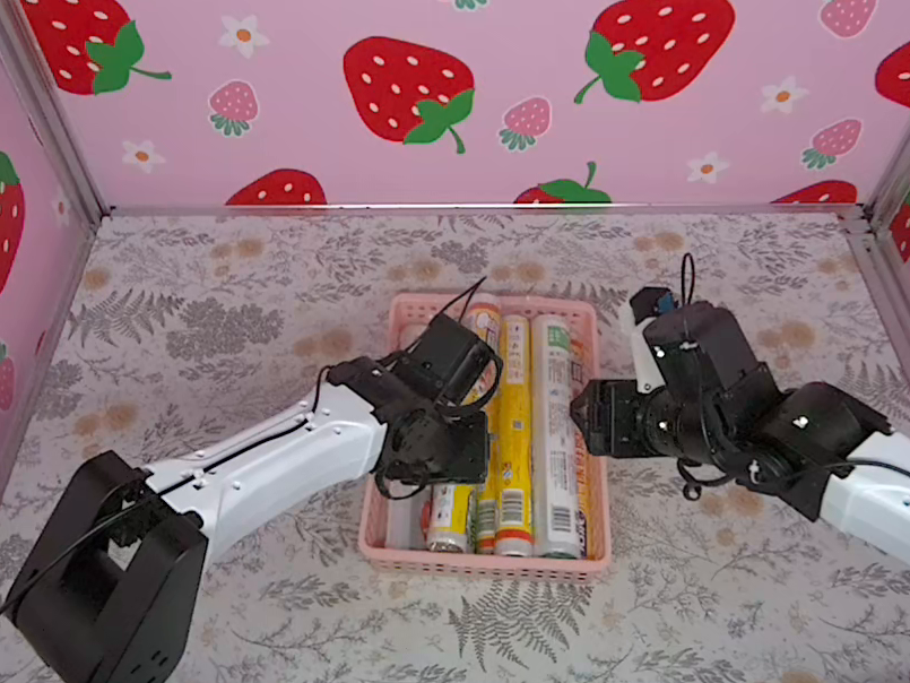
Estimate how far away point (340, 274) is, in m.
1.164
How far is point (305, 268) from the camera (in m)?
1.172
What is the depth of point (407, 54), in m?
1.082
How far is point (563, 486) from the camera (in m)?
0.872
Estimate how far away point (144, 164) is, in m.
1.209
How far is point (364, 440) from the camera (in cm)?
59.6
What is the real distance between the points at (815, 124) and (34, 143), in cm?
108.6
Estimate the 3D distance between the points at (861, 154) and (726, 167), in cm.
18.9
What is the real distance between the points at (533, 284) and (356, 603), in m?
0.491
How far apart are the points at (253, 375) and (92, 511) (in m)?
0.595
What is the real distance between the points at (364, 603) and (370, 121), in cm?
63.8
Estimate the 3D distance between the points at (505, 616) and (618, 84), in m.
0.685
